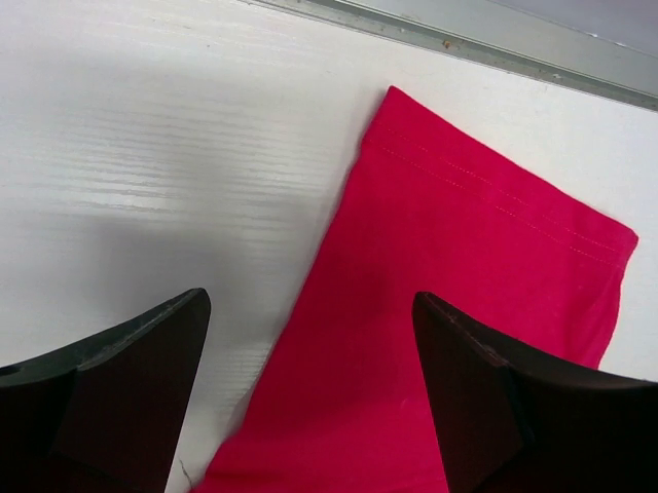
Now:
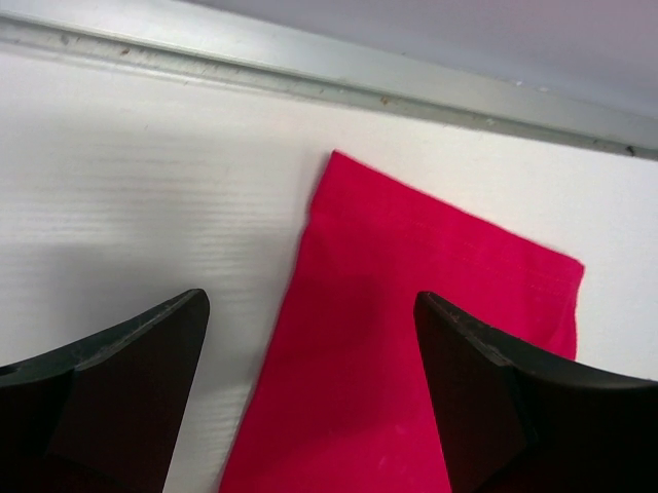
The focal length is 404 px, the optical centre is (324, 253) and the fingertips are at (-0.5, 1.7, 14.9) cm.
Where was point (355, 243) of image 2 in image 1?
[402, 184]
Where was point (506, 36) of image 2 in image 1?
out of view
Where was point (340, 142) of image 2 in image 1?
[398, 80]
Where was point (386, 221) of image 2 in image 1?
[435, 165]
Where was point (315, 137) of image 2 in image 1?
[372, 72]
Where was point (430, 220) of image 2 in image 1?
[481, 170]
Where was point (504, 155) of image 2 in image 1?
[567, 111]
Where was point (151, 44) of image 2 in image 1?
out of view
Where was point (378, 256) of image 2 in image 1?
[424, 201]
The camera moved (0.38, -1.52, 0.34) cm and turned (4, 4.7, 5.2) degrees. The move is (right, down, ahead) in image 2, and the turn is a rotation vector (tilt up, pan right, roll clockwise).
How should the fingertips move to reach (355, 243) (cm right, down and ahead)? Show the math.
In image 1: (402, 184)
Lens distortion: small
Corrected for the turn = (402, 184) rotated by (-4, -4.7, -5.2) degrees = (362, 208)
Parallax in y = 208 - 243 = -35 px
Pixels from centre = 208 - 253 = -45 px
Depth = (focal length * move down - pixels from centre * move ahead) / parallax = (404 * (-1.52) - (-45) * 0.34) / (-35) = (-614.08 - (-15.3)) / (-35) = -598.78 / (-35) = 17.1 cm
Right of the camera = (x - centre x) * depth / focal length = (355 - 324) * 17.1 / 404 = 1.3 cm
Down from the camera = (y - centre y) * depth / focal length = (243 - 253) * 17.1 / 404 = -0.4 cm
Offset = (right, down, depth) - fingertips = (1.3, -0.4, 17.1) - (-0.5, 1.7, 14.9) = (1.8, -2.1, 2.2) cm
If I closed now, would that point be between the fingertips? no
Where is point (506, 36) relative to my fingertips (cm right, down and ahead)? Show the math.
In image 1: out of view, so can't triangulate
Depth: about 18.2 cm
Right of the camera: about 8.3 cm
Down from the camera: about -9.9 cm
Offset = (right, down, depth) - fingertips = (8.3, -9.9, 18.2) - (-0.5, 1.7, 14.9) = (8.8, -11.6, 3.3) cm
If I closed now, would that point be between the fingertips? no
